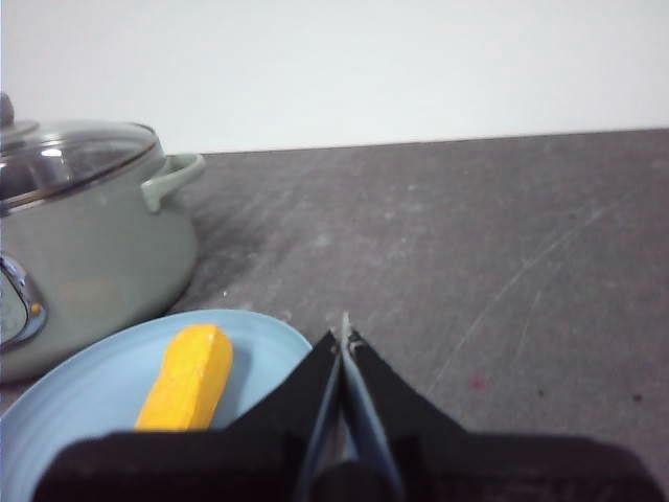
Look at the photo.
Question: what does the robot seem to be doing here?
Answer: moving food between plate and pot

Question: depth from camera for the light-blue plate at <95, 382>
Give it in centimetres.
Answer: I'd estimate 33 cm.

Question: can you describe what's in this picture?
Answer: a dark gripper reaches over a dark, scuffed tabletop, with a yellow-orange corn-like item on a light blue plate and a grey-green pot with a glass lid beside it.

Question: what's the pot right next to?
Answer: a light blue plate

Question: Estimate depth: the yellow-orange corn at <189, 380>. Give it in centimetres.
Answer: 28 cm, roughly.

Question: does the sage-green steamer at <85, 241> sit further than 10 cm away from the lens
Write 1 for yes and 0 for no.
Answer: 1

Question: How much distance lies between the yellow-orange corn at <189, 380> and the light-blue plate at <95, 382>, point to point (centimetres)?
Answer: Roughly 10 cm in a straight line.

